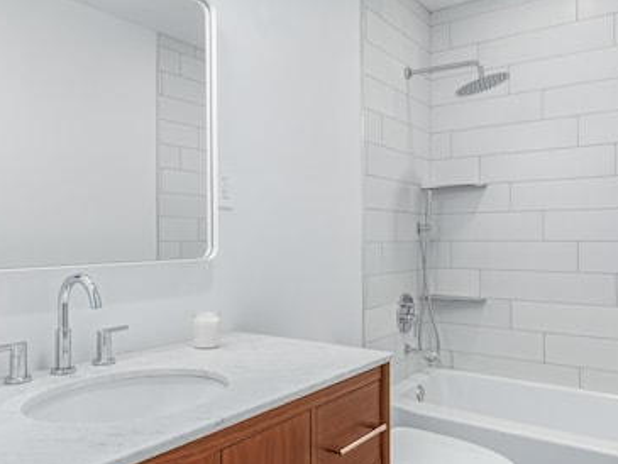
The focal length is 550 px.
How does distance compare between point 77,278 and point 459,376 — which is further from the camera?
point 459,376

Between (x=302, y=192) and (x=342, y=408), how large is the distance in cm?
100

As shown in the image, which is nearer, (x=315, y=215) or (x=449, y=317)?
(x=315, y=215)

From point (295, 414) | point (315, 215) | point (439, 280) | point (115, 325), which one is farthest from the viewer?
point (439, 280)

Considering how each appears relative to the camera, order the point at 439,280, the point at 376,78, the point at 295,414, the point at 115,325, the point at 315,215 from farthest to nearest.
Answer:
the point at 439,280 > the point at 376,78 > the point at 315,215 > the point at 115,325 > the point at 295,414

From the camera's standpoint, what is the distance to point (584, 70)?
8.96 feet

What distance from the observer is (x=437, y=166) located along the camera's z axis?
316cm

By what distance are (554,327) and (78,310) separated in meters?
2.32

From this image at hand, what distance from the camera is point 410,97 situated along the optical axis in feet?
9.61

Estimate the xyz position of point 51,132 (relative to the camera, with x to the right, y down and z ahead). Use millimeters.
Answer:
(-603, -231, 1260)

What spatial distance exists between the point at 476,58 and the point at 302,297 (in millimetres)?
1785

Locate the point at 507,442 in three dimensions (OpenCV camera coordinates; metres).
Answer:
(0.77, 0.83, 2.20)

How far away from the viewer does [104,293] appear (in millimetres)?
1341

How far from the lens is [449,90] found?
310cm

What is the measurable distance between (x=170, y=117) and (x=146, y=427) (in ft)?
3.16

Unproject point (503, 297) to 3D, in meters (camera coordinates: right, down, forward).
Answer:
(1.00, 0.34, 2.93)

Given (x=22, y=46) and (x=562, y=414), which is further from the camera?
(x=562, y=414)

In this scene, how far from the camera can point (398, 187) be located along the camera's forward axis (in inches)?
110

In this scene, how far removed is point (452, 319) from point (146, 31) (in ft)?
7.35

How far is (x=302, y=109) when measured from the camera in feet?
6.84

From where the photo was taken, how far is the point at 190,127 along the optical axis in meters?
1.59

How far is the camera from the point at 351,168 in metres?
2.40

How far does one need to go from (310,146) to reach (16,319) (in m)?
1.27
